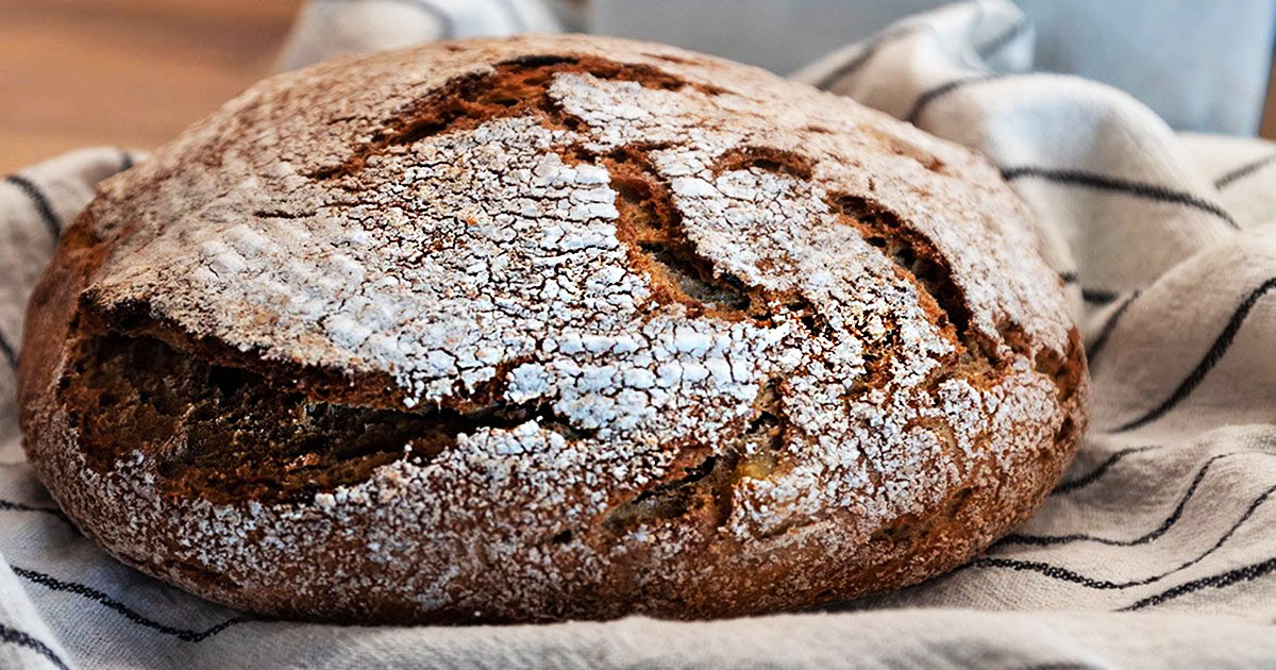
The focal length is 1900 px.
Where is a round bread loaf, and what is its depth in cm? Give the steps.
Location: (548, 344)
Opposite edges: (27, 351), (1076, 344)
Apparent size = sqrt((1076 - 27)**2 + (351 - 344)**2) = 1049 px
Physical size ~ 24.0 cm
Depth = focal length * physical size / apparent size = 1900 * 24.0 / 1049 = 43.5 cm
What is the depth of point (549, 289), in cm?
42.7
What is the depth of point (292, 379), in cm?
42.1
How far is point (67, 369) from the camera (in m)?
0.454
